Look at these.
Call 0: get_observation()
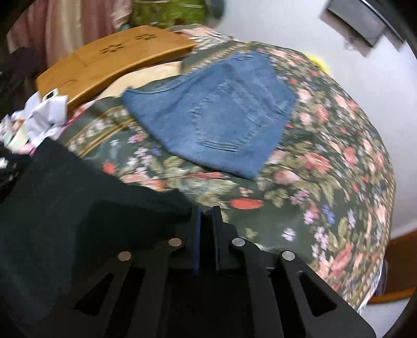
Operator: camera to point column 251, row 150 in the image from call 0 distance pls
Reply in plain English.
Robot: Point column 251, row 150 in the image from call 0 sits about 24.3 cm away.
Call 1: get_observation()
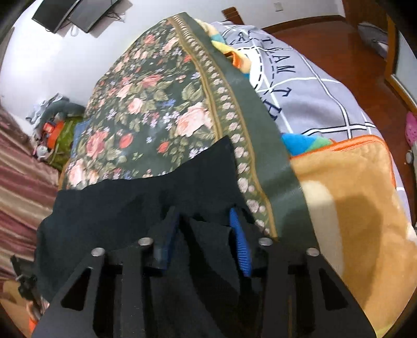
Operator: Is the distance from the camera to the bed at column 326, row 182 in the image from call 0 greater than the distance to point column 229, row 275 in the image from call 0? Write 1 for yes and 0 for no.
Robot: 1
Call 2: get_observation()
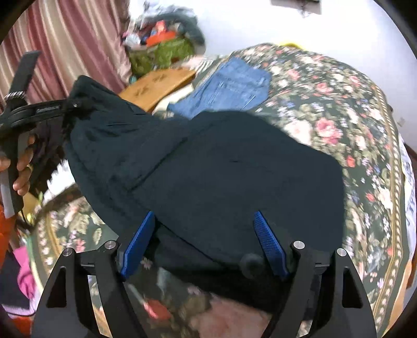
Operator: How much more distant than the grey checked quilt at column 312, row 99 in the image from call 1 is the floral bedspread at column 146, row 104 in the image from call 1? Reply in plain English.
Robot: The floral bedspread at column 146, row 104 in the image from call 1 is farther by 12.5 cm.
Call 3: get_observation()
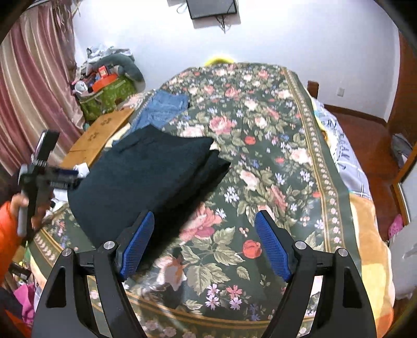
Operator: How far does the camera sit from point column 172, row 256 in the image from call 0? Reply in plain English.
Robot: Looks like 6.6 cm.
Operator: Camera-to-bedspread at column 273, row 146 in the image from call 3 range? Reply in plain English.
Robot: The depth is 37.5 cm.
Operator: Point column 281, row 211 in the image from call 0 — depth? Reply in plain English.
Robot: Somewhere near 12.9 cm.
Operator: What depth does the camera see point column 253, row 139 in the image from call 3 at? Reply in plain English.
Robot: The depth is 38.5 cm.
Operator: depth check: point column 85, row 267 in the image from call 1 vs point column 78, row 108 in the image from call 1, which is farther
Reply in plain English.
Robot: Point column 78, row 108 in the image from call 1 is further.
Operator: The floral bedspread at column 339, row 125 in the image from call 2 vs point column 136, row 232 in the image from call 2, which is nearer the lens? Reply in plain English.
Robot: Point column 136, row 232 in the image from call 2 sits closer.
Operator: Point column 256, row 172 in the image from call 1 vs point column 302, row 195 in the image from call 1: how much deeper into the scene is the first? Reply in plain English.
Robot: That's about 2.8 cm.
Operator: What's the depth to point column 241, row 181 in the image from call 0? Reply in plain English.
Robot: 18.7 cm, roughly.
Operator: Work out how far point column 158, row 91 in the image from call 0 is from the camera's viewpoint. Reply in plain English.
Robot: That's 23.9 cm.
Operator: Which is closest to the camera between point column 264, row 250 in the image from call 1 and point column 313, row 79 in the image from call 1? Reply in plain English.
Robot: Point column 264, row 250 in the image from call 1, by the look of it.
